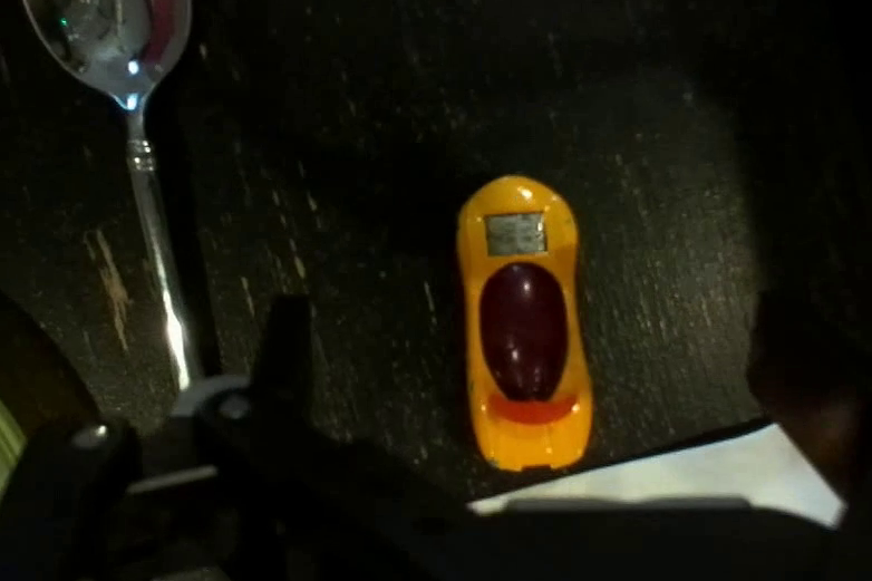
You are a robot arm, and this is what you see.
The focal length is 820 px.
Using the white paper at pixel [687, 474] as the anchor, say whether the small orange-yellow toy car is right or left of it in the image.
Answer:
left
Would you say the small orange-yellow toy car is narrower than 1.7 cm? (yes/no)
Answer:
no
